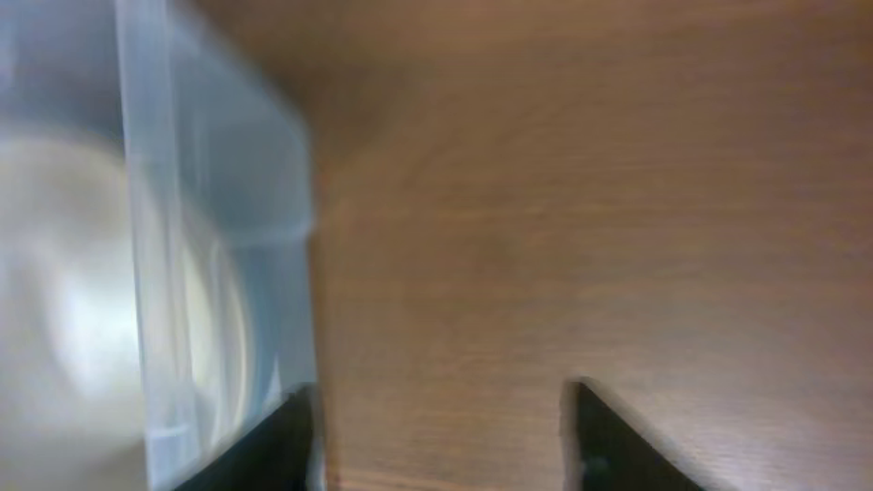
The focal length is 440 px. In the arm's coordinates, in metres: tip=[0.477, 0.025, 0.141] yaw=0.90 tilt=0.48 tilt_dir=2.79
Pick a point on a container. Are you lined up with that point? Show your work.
Container: at (128, 87)
Spot straight below the gripper: (478, 316)
Error right in the image ≈ -0.086 m
Error up in the image ≈ 0.078 m
Image right, in the arm's axes = (cos(yaw), sin(yaw)) = (cos(0.90), sin(0.90)) = (0.622, 0.783)
Image up, in the arm's axes = (-sin(yaw), cos(yaw)) = (-0.783, 0.622)
Move = error right * image right + error up * image up = -0.086 * (0.622, 0.783) + 0.078 * (-0.783, 0.622) = (-0.115, -0.019) m
Goal = tip + move = (0.477, 0.025) + (-0.115, -0.019) = (0.362, 0.006) m
Distance to move = sqrt((-0.115)^2 + (-0.019)^2) = 0.117 m
Lined up (within 0.02 m)? 0.117 >= 0.02, so no
